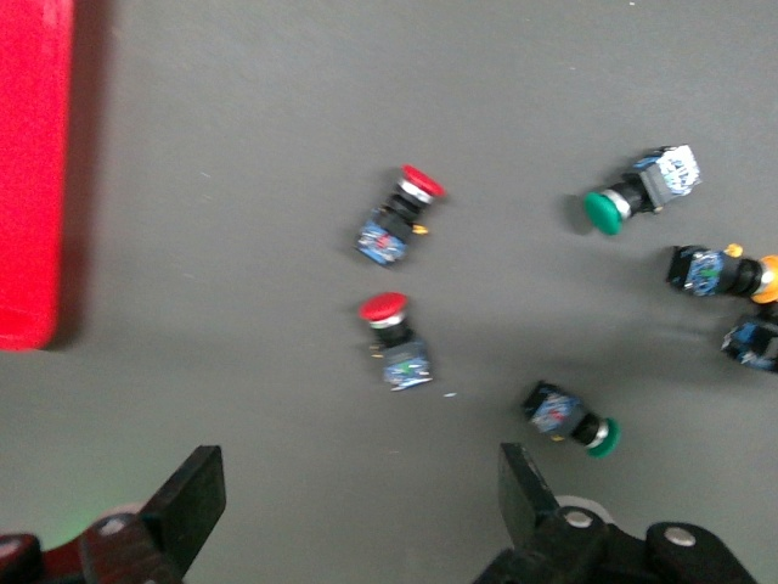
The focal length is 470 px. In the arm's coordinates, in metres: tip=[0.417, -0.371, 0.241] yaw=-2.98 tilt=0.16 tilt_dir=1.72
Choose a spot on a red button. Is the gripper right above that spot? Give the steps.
Red button: at (382, 307)
Going straight down, the gripper lands at: (379, 305)
Offset right in the picture ≈ 0.002 m
Offset up in the picture ≈ -0.001 m
Picture right, in the arm's axes = (cos(yaw), sin(yaw)) = (cos(-2.98), sin(-2.98)) = (-0.987, -0.161)
Picture up, in the arm's axes = (-sin(yaw), cos(yaw)) = (0.161, -0.987)
Move = offset right × picture right + offset up × picture up = 0.002 × (-0.987, -0.161) + (-0.001) × (0.161, -0.987) = (-0.002, 0.001) m
Target = tip + move = (0.417, -0.371) + (-0.002, 0.001) = (0.415, -0.370) m
Length of the move = √((-0.002)² + 0.001²) = 0.002 m
Lined up (within 0.02 m)? 0.002 < 0.02, so yes
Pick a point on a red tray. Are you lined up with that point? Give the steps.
Red tray: at (37, 27)
Going straight down, the gripper lands at: (379, 305)
Offset right in the picture ≈ -0.246 m
Offset up in the picture ≈ 0.212 m
Picture right, in the arm's axes = (cos(yaw), sin(yaw)) = (cos(-2.98), sin(-2.98)) = (-0.987, -0.161)
Picture up, in the arm's axes = (-sin(yaw), cos(yaw)) = (0.161, -0.987)
Move = offset right × picture right + offset up × picture up = -0.246 × (-0.987, -0.161) + 0.212 × (0.161, -0.987) = (0.277, -0.170) m
Target = tip + move = (0.417, -0.371) + (0.277, -0.170) = (0.694, -0.541) m
Length of the move = √(0.277² + (-0.170)²) = 0.325 m
Lined up (within 0.02 m)? 0.325 ≥ 0.02, so no
